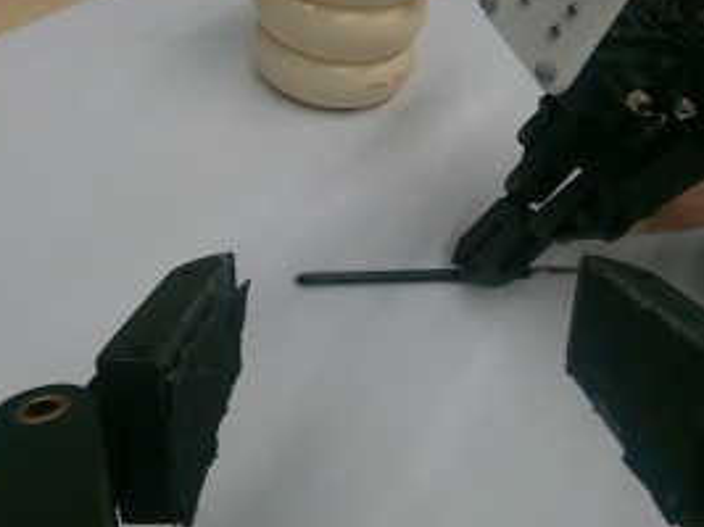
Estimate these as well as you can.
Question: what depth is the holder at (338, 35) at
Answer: 298 mm

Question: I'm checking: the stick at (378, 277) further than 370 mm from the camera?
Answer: No

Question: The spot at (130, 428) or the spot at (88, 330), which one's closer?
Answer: The spot at (130, 428)

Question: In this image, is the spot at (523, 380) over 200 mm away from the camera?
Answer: Yes

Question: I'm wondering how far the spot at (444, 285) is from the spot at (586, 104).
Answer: 103 mm

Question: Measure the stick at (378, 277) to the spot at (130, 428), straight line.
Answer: 199 mm

